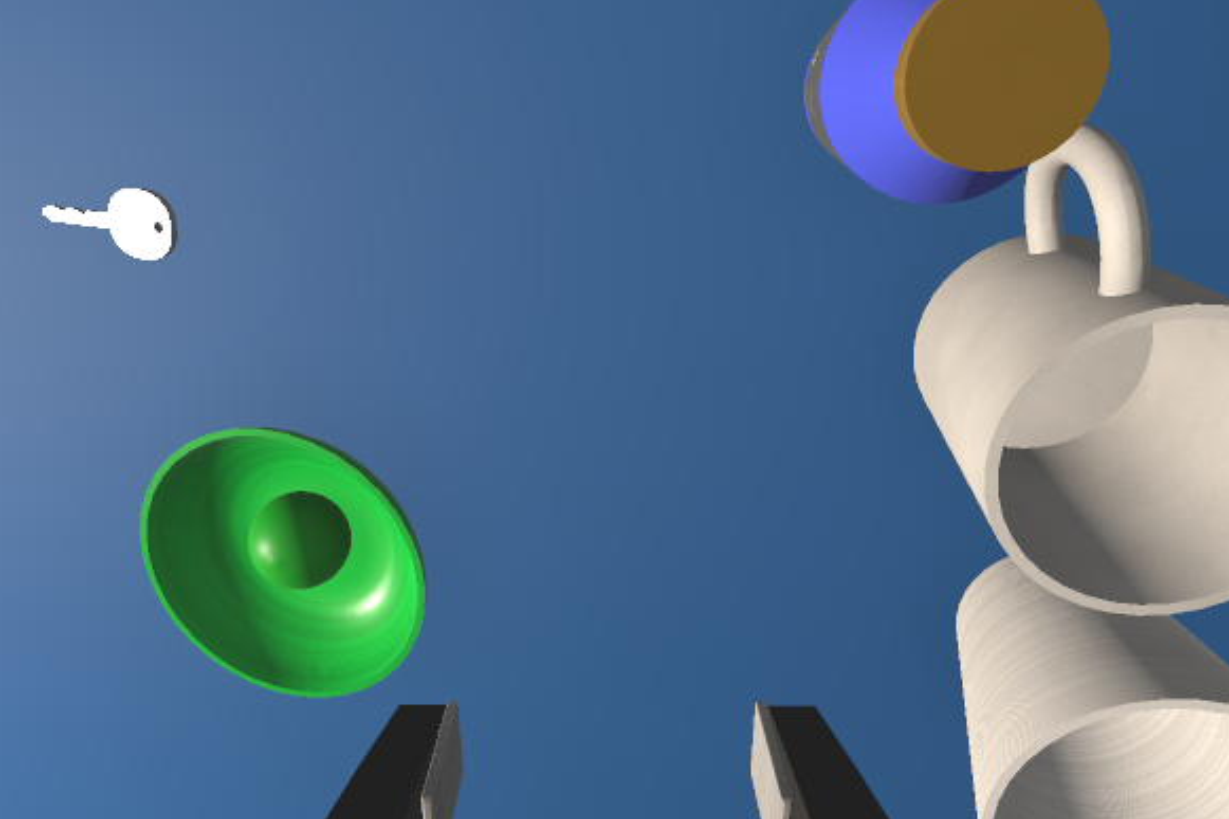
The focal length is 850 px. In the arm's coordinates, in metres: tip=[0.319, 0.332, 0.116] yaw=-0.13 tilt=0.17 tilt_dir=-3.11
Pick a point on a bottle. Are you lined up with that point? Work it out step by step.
Bottle: pixel (957, 73)
Spot straight below the gripper: (705, 340)
Offset right in the image ≈ 0.045 m
Offset up in the image ≈ 0.085 m
Image right, in the arm's axes = (cos(yaw), sin(yaw)) = (cos(-0.13), sin(-0.13)) = (0.992, -0.130)
Image up, in the arm's axes = (-sin(yaw), cos(yaw)) = (0.130, 0.992)
Move = offset right × image right + offset up × image up = 0.045 × (0.992, -0.130) + 0.085 × (0.130, 0.992) = (0.056, 0.078) m
Goal = tip + move = (0.319, 0.332) + (0.056, 0.078) = (0.375, 0.410) m
Distance to move = √(0.056² + 0.078²) = 0.096 m
Lined up (within 0.02 m)? 0.096 ≥ 0.02, so no
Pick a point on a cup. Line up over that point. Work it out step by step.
Cup: pixel (1122, 790)
Spot straight below the gripper: (705, 340)
Offset right in the image ≈ 0.150 m
Offset up in the image ≈ -0.137 m
Image right, in the arm's axes = (cos(yaw), sin(yaw)) = (cos(-0.13), sin(-0.13)) = (0.992, -0.130)
Image up, in the arm's axes = (-sin(yaw), cos(yaw)) = (0.130, 0.992)
Move = offset right × image right + offset up × image up = 0.150 × (0.992, -0.130) + (-0.137) × (0.130, 0.992) = (0.131, -0.155) m
Goal = tip + move = (0.319, 0.332) + (0.131, -0.155) = (0.450, 0.177) m
Distance to move = √(0.131² + (-0.155)²) = 0.203 m
Lined up already (within 0.02 m)? 0.203 ≥ 0.02, so no
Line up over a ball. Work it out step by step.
Ball: pixel (299, 540)
Spot straight below the gripper: (705, 340)
Offset right in the image ≈ -0.151 m
Offset up in the image ≈ -0.075 m
Image right, in the arm's axes = (cos(yaw), sin(yaw)) = (cos(-0.13), sin(-0.13)) = (0.992, -0.130)
Image up, in the arm's axes = (-sin(yaw), cos(yaw)) = (0.130, 0.992)
Move = offset right × image right + offset up × image up = -0.151 × (0.992, -0.130) + (-0.075) × (0.130, 0.992) = (-0.160, -0.055) m
Goal = tip + move = (0.319, 0.332) + (-0.160, -0.055) = (0.159, 0.277) m
Distance to move = √((-0.160)² + (-0.055)²) = 0.169 m
Lined up already (within 0.02 m)? 0.169 ≥ 0.02, so no
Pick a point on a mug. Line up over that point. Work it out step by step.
Mug: pixel (1120, 424)
Spot straight below the gripper: (705, 340)
Offset right in the image ≈ 0.139 m
Offset up in the image ≈ -0.019 m
Image right, in the arm's axes = (cos(yaw), sin(yaw)) = (cos(-0.13), sin(-0.13)) = (0.992, -0.130)
Image up, in the arm's axes = (-sin(yaw), cos(yaw)) = (0.130, 0.992)
Move = offset right × image right + offset up × image up = 0.139 × (0.992, -0.130) + (-0.019) × (0.130, 0.992) = (0.135, -0.037) m
Goal = tip + move = (0.319, 0.332) + (0.135, -0.037) = (0.454, 0.295) m
Distance to move = √(0.135² + (-0.037)²) = 0.140 m
Lined up already (within 0.02 m)? 0.140 ≥ 0.02, so no
